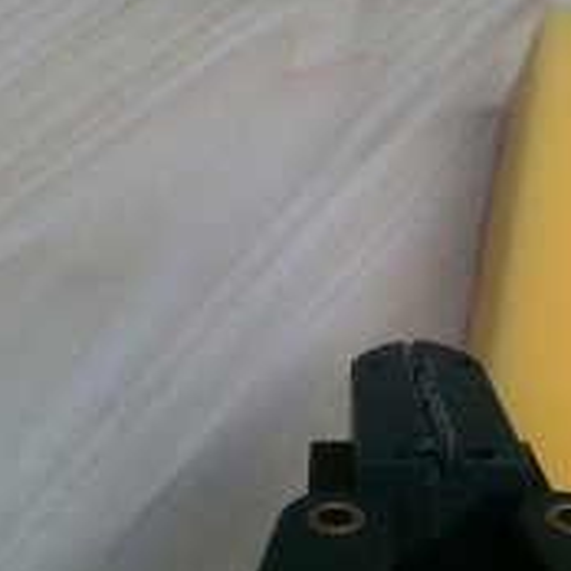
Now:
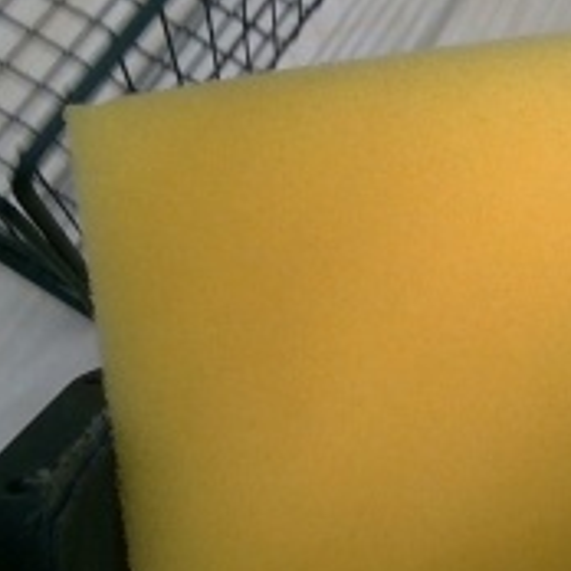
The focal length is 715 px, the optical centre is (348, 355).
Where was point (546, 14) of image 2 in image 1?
out of view
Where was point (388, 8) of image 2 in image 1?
out of view
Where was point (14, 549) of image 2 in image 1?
on the gripper
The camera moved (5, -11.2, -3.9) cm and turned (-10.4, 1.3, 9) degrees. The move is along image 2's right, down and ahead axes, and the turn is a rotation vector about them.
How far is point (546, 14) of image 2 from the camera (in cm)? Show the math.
Same point in image 1: out of view, so can't triangulate
Depth by eye: about 22.9 cm
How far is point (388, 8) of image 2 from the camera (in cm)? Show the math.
Same point in image 1: out of view, so can't triangulate
Depth by eye: about 22.3 cm
